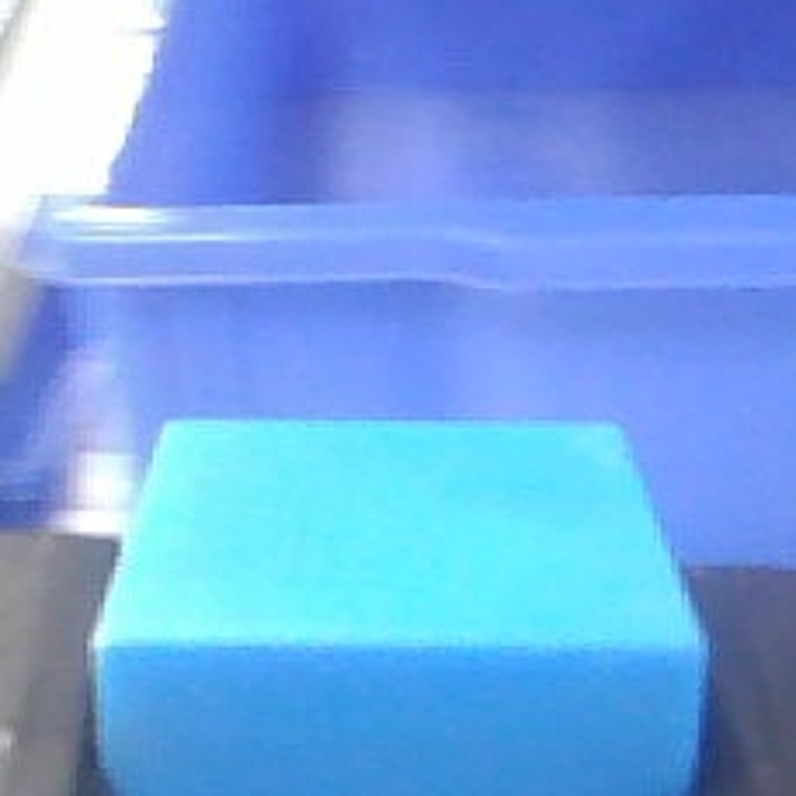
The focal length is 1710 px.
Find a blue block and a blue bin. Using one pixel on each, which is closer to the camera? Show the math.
Blue block: at (401, 655), depth ≈ 9.5 cm
Blue bin: at (742, 116), depth ≈ 85.0 cm
Compare the depths: 9.5 < 85.0
Closer to the camera: blue block
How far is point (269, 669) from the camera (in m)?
0.096
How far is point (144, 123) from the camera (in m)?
0.512
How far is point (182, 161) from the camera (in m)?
0.568
